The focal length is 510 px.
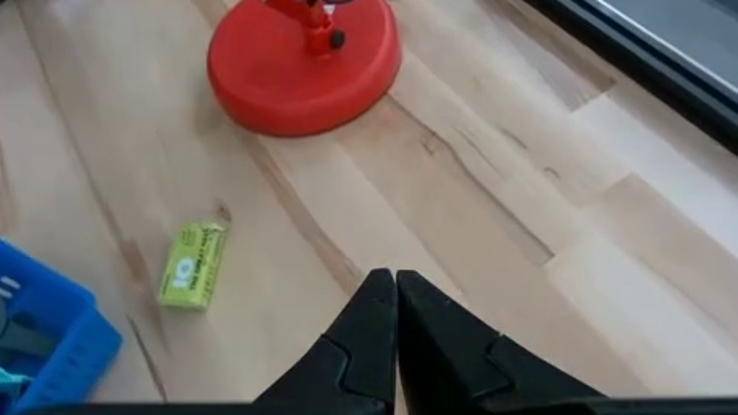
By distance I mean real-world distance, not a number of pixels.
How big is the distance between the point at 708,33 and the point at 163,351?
1840mm

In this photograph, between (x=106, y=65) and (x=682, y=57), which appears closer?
(x=682, y=57)

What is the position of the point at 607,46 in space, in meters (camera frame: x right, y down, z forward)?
(0.163, -0.110, 0.355)

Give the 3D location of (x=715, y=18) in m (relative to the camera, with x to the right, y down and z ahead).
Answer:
(1.075, -0.588, 1.616)

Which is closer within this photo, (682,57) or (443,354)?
(443,354)

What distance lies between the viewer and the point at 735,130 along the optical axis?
1.002ft

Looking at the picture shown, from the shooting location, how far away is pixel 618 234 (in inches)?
11.82

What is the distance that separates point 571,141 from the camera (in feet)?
1.094

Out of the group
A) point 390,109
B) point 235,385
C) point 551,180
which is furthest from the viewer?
point 390,109

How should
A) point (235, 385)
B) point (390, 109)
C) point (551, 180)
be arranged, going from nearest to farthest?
point (235, 385) < point (551, 180) < point (390, 109)

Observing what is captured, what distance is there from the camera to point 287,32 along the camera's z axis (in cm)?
37.9

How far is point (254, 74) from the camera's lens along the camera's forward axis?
1.198ft

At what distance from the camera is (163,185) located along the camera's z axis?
1.189ft

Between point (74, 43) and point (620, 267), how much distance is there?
0.476 meters

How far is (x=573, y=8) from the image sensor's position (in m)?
0.365

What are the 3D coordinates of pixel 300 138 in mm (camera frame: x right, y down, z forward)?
(-49, -49, 365)

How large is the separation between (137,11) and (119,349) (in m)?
0.316

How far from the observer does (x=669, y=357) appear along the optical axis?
0.875ft

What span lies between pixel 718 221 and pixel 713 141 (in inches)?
2.19

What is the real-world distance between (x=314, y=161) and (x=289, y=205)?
3.7 cm

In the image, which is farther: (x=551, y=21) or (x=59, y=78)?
(x=59, y=78)

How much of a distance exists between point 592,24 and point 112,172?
357mm

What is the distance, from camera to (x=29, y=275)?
28.4cm
